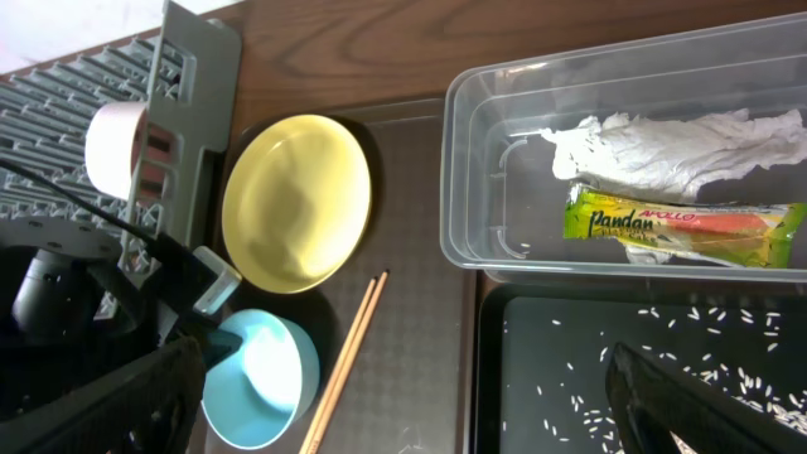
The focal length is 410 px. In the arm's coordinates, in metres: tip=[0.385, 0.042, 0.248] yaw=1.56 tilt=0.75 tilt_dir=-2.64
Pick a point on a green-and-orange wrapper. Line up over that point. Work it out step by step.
Green-and-orange wrapper: pixel (735, 235)
Going straight down, the gripper lands at: (533, 332)
Offset right in the image ≈ 0.132 m
Offset up in the image ≈ 0.064 m
Image right, in the arm's axes = (cos(yaw), sin(yaw)) = (cos(1.56), sin(1.56)) = (0.011, 1.000)
Image up, in the arm's axes = (-sin(yaw), cos(yaw)) = (-1.000, 0.011)
Move = offset right × image right + offset up × image up = 0.132 × (0.011, 1.000) + 0.064 × (-1.000, 0.011) = (-0.063, 0.133) m
New position = tip + move = (0.385, 0.042) + (-0.063, 0.133) = (0.322, 0.175) m
Distance to move = √((-0.063)² + 0.133²) = 0.147 m
Lined up before moving (within 0.02 m)? 0.147 ≥ 0.02, so no
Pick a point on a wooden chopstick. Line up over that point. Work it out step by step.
Wooden chopstick: pixel (359, 325)
Going straight down, the gripper lands at: (533, 332)
Offset right in the image ≈ -0.154 m
Offset up in the image ≈ 0.001 m
Image right, in the arm's axes = (cos(yaw), sin(yaw)) = (cos(1.56), sin(1.56)) = (0.011, 1.000)
Image up, in the arm's axes = (-sin(yaw), cos(yaw)) = (-1.000, 0.011)
Move = offset right × image right + offset up × image up = -0.154 × (0.011, 1.000) + 0.001 × (-1.000, 0.011) = (-0.003, -0.154) m
New position = tip + move = (0.385, 0.042) + (-0.003, -0.154) = (0.382, -0.112) m
Distance to move = √((-0.003)² + (-0.154)²) = 0.154 m
Lined up before moving (within 0.02 m)? 0.154 ≥ 0.02, so no
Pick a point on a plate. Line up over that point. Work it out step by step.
Plate: pixel (295, 209)
Going straight down, the gripper lands at: (533, 332)
Offset right in the image ≈ -0.235 m
Offset up in the image ≈ 0.119 m
Image right, in the arm's axes = (cos(yaw), sin(yaw)) = (cos(1.56), sin(1.56)) = (0.011, 1.000)
Image up, in the arm's axes = (-sin(yaw), cos(yaw)) = (-1.000, 0.011)
Move = offset right × image right + offset up × image up = -0.235 × (0.011, 1.000) + 0.119 × (-1.000, 0.011) = (-0.122, -0.234) m
New position = tip + move = (0.385, 0.042) + (-0.122, -0.234) = (0.263, -0.192) m
Distance to move = √((-0.122)² + (-0.234)²) = 0.264 m
Lined up before moving (within 0.02 m)? 0.264 ≥ 0.02, so no
